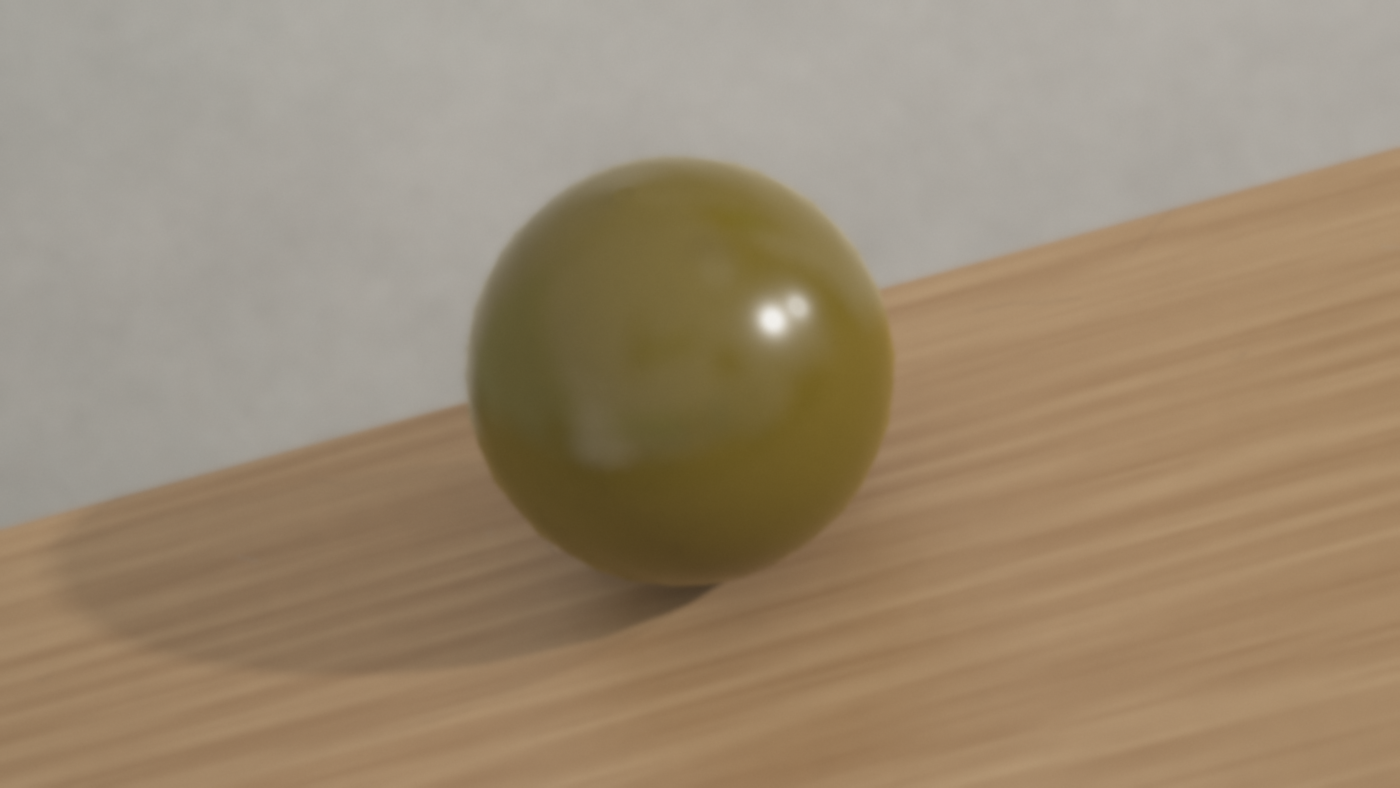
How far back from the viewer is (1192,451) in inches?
8.35

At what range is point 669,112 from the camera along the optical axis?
52.1 centimetres

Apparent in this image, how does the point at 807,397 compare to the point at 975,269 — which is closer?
the point at 807,397

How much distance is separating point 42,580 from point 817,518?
0.441 feet

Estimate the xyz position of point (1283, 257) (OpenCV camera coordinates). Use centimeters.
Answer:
(9.0, -2.1, 23.9)

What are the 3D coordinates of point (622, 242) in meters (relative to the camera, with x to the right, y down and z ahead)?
(-0.009, -0.018, 0.182)

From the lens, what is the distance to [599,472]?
18.1 centimetres

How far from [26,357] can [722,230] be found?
0.44m

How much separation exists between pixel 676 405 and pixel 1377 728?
3.42 inches

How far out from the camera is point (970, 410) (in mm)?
229

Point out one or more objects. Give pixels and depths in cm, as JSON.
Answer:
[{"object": "ball", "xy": [679, 370], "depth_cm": 17.7}]

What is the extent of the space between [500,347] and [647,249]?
2.2cm

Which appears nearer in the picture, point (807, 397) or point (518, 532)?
point (807, 397)

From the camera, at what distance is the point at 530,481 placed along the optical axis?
18.8 cm

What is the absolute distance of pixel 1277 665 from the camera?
0.599 feet

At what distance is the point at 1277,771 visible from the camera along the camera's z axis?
17.2 cm

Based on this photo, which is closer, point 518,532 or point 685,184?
point 685,184

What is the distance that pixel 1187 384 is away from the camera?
8.75 inches
